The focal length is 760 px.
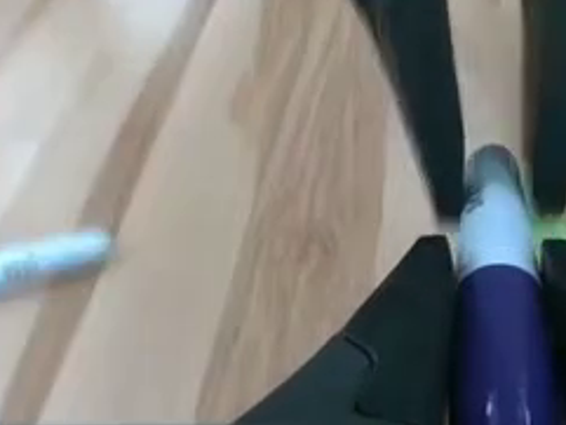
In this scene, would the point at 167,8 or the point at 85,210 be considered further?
the point at 167,8

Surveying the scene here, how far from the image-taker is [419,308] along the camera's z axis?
0.268 ft

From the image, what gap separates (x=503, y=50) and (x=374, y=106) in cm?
6.5

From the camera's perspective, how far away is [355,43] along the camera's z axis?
12.87 inches

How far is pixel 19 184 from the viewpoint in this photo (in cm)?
29.8

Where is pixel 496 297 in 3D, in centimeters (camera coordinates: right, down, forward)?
(2.5, 1.0, 8.8)

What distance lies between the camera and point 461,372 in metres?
0.081

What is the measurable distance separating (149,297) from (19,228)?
58 mm

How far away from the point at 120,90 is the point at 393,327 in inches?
10.46

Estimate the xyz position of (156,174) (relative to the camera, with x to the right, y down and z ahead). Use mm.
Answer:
(-45, -14, 291)

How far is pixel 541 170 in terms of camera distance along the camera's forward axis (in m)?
0.117

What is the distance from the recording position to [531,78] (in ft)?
0.401

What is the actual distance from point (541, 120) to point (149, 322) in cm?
16.4

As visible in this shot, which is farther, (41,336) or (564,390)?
(41,336)

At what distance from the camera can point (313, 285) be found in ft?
0.822

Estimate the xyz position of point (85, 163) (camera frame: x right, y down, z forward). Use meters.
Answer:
(-0.071, -0.019, 0.300)

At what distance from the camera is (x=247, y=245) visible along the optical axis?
0.265m

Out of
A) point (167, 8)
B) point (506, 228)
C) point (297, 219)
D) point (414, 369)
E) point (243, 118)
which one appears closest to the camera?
point (414, 369)

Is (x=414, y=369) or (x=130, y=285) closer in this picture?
(x=414, y=369)

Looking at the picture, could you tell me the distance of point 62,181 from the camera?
29.5 centimetres

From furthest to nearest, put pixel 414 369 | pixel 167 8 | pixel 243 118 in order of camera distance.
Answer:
pixel 167 8, pixel 243 118, pixel 414 369

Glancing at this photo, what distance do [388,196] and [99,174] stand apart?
10.7cm

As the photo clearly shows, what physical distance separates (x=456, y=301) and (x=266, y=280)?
0.166 metres
